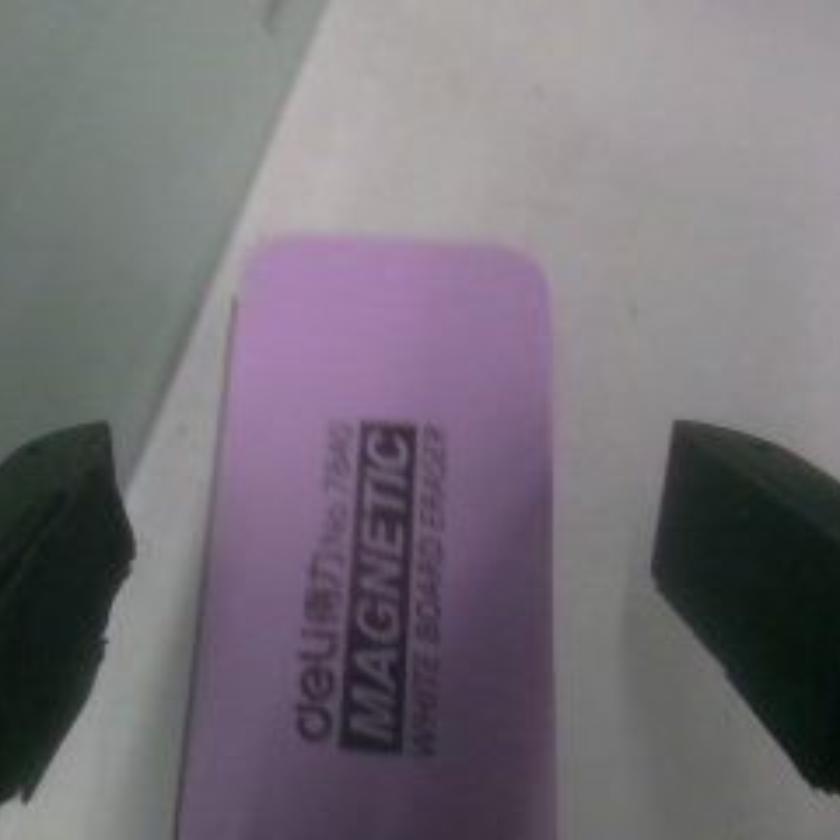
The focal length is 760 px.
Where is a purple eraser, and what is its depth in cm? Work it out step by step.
Position in the image: (369, 733)
Opposite edges: (211, 539), (547, 539)
Span in pixels = 547 - 211 = 336 px
Physical span ≈ 4.8 cm
Depth = focal length · physical span / span in pixels = 760 · 4.8 / 336 = 10.9 cm
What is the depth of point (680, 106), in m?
0.164
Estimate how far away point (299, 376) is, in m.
0.117
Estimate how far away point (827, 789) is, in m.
0.070
